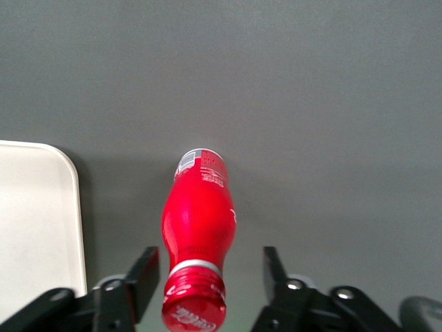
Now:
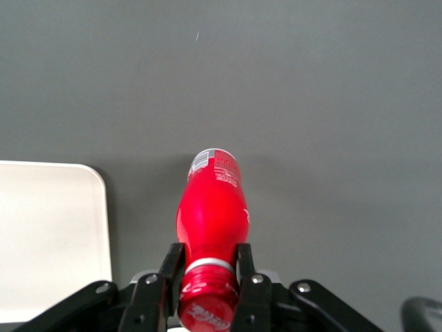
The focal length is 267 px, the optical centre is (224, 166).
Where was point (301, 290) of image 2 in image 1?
on the gripper
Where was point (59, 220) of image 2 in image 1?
[15, 220]
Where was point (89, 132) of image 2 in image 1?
[55, 97]
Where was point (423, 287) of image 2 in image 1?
out of view
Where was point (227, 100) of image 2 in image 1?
[251, 56]
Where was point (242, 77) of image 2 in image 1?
[274, 22]
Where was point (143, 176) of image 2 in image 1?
[131, 161]
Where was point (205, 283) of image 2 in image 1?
moved
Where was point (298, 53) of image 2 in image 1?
out of view
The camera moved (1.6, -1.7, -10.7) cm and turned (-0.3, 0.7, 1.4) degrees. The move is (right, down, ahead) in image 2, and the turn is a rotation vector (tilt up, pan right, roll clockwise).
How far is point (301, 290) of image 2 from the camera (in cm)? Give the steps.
Match in image 1: it moves with the camera, so can't triangulate
Depth ≈ 9.8 cm
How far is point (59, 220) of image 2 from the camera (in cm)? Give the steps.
Match in image 1: (15, 220)
Lens distortion: small
With the camera's turn undone = (15, 220) rotated by (0.3, -0.7, -1.4) degrees = (11, 224)
Parallax in x = 11 − 59 = -48 px
Pixels from centre = 11 − 224 = -213 px
Depth = (focal length × move right − pixels from centre × move ahead) / parallax = (267 × 1.6 − (-213) × (-10.7)) / (-48) = (427.2 − 2279.1) / (-48) = -1851.9 / (-48) = 38.6 cm
